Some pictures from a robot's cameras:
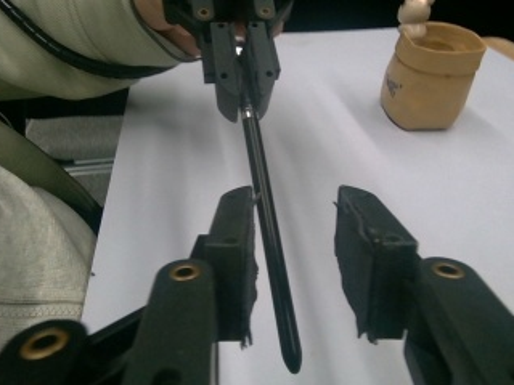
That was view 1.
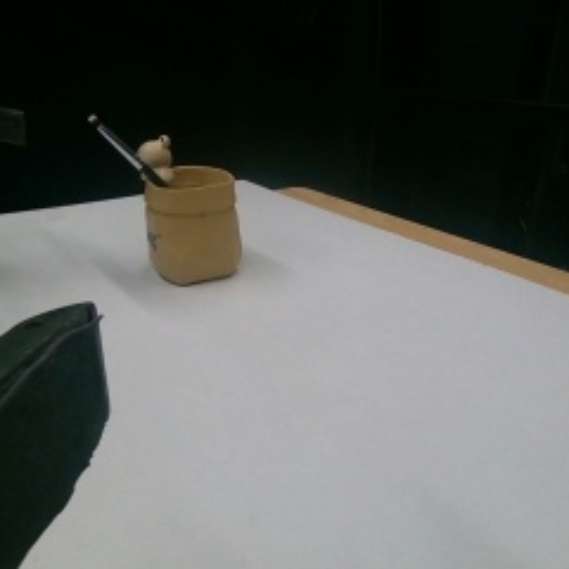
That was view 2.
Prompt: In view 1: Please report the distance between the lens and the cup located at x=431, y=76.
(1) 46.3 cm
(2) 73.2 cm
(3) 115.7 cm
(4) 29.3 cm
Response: (4) 29.3 cm

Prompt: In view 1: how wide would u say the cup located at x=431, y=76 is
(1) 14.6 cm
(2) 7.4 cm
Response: (2) 7.4 cm

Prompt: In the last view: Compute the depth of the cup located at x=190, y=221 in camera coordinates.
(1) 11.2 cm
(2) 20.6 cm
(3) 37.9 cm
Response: (3) 37.9 cm

